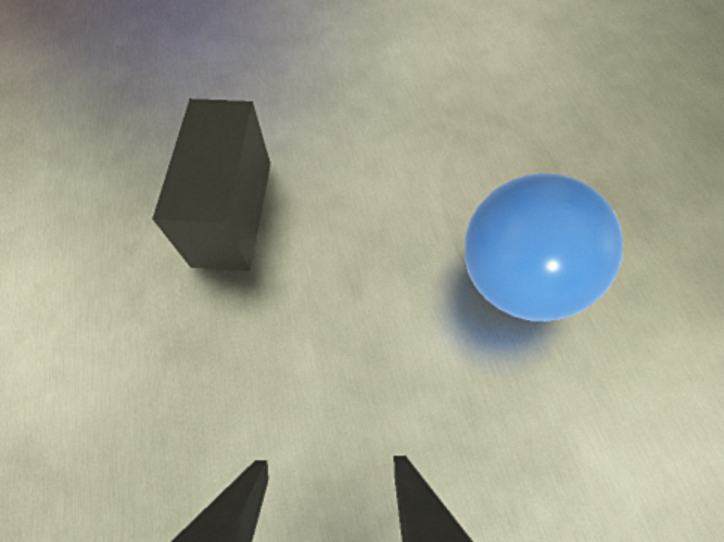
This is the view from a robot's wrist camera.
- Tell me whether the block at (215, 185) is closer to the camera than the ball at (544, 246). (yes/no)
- No.
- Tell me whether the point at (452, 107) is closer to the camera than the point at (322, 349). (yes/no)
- No.
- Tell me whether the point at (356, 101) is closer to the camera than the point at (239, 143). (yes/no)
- No.
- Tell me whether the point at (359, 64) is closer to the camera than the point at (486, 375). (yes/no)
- No.
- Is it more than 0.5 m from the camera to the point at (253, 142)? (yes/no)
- No.
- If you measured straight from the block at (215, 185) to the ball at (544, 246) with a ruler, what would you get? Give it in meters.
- 0.135 m or so.
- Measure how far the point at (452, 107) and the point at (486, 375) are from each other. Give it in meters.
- ~0.161 m
